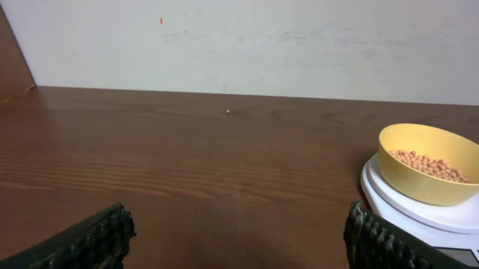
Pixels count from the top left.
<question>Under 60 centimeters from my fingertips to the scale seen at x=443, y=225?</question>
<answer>yep</answer>
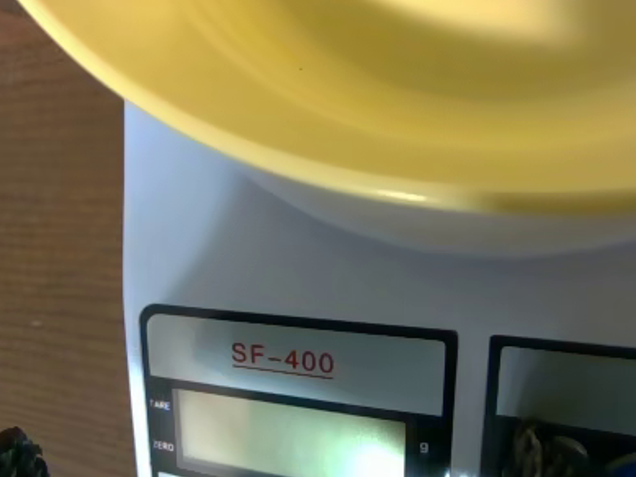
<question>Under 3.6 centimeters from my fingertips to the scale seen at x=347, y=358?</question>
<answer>yep</answer>
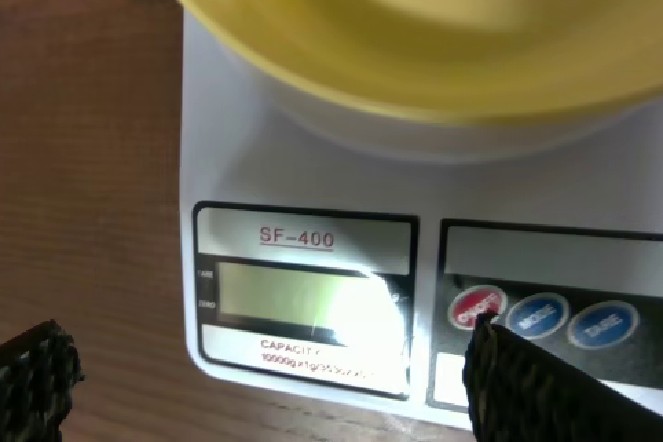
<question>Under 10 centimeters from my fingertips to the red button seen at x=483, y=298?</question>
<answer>yep</answer>
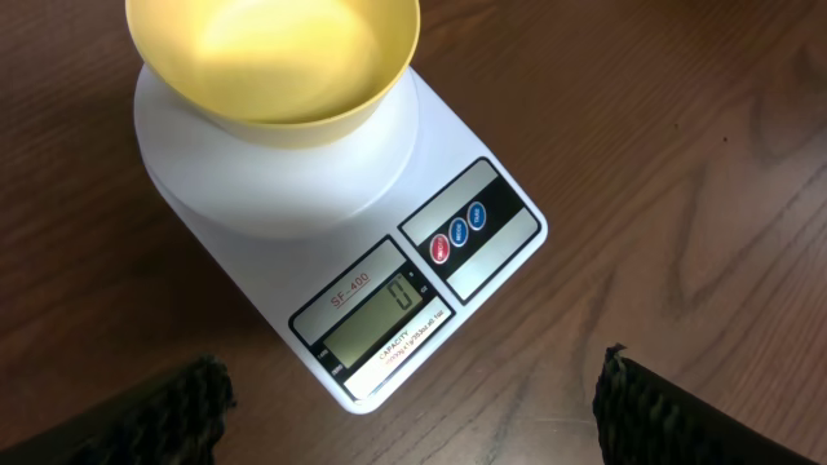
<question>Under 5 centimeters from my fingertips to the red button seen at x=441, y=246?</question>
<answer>nope</answer>
